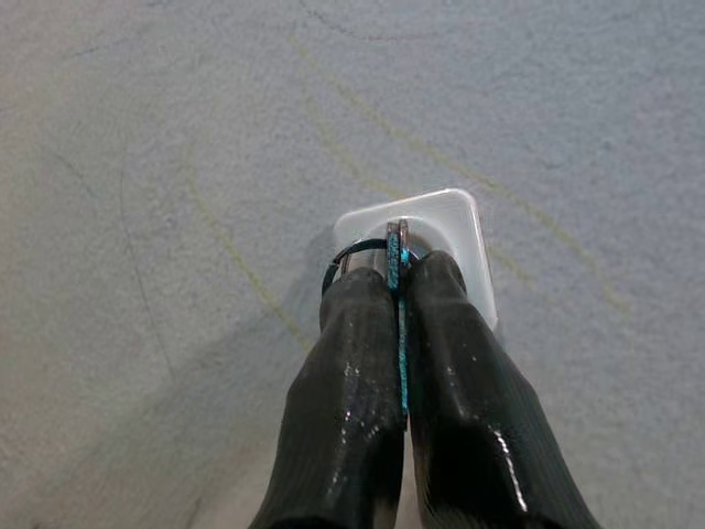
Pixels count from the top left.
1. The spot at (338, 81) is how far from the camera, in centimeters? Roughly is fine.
It's roughly 14 cm from the lens.
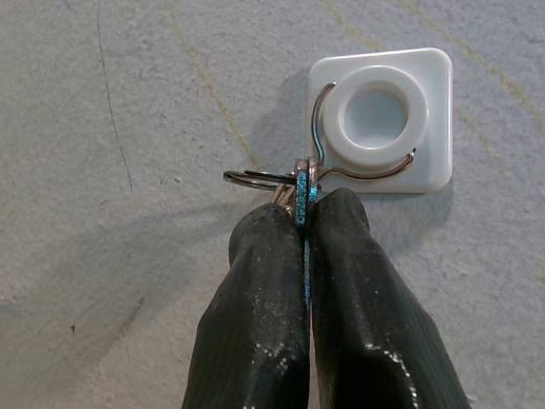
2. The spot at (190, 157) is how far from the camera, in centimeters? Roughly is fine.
It's roughly 14 cm from the lens.
